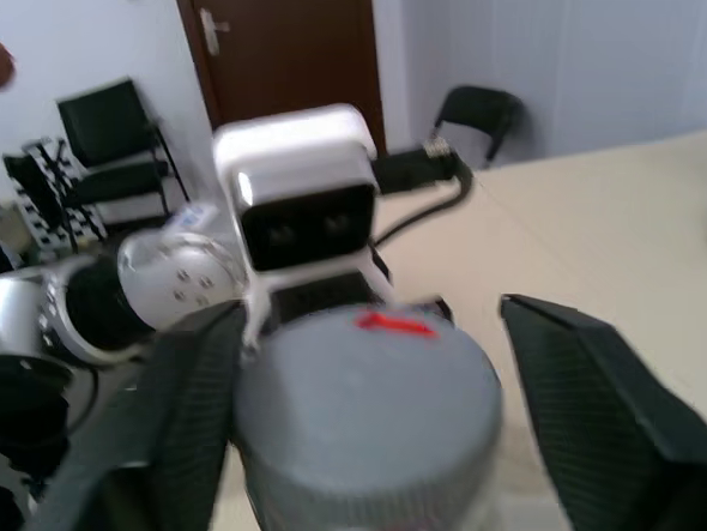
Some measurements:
Quick check: how far is the surface at 342,269 from the ribbed silver-grey lid located at 367,393?
8.9cm

Does the gap between the lens and the ribbed silver-grey lid located at 367,393 exceed 3.4cm? Answer yes or no.
yes

Identify whichever of the surface at 242,385 and the surface at 296,134 lies farther from the camera.
the surface at 296,134

Is the gap between the camera and the surface at 332,514 smaller than 3cm? Answer yes or no.
no

